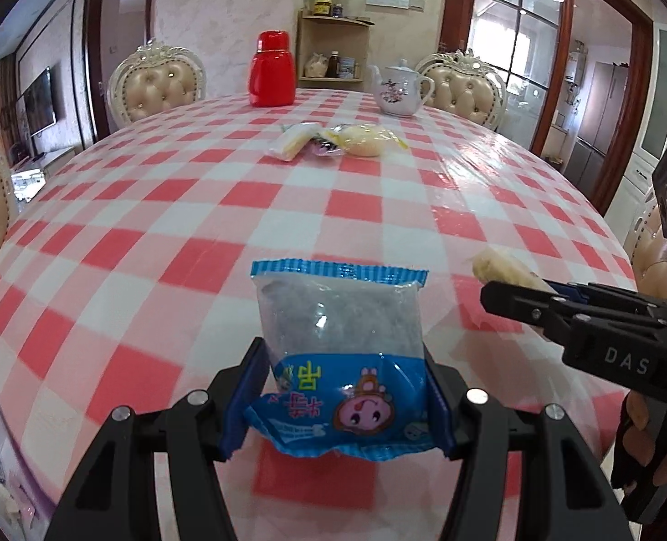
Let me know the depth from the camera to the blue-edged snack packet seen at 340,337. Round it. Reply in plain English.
The distance between the lens and the blue-edged snack packet seen at 340,337 is 9 centimeters.
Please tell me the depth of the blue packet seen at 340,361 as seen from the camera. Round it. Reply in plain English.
Seen from the camera, the blue packet seen at 340,361 lies at a depth of 9 centimeters.
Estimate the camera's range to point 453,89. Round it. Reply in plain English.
The distance between the lens and point 453,89 is 117 centimeters.
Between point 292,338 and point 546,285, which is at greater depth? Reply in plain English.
As for point 292,338 and point 546,285, the farther away is point 546,285.
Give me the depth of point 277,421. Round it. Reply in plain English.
Point 277,421 sits 8 centimeters from the camera.
